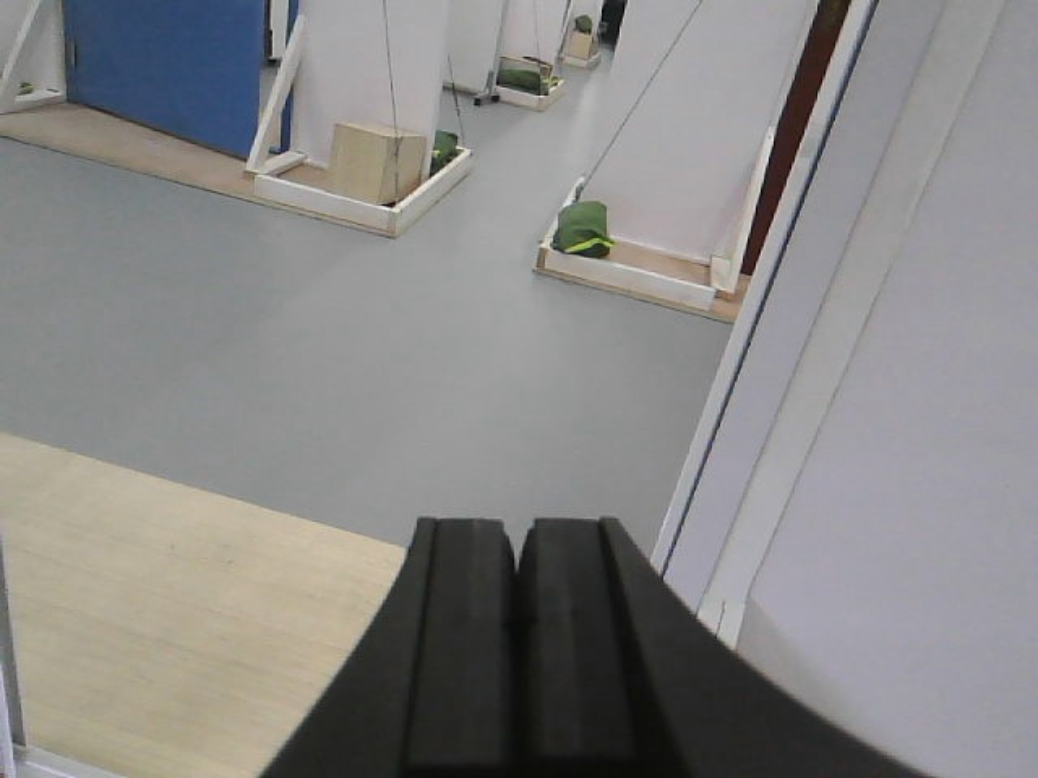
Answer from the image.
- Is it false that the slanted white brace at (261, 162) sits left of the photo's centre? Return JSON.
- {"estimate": "no"}
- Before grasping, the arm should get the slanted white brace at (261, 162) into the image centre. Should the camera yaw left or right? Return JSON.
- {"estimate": "left"}
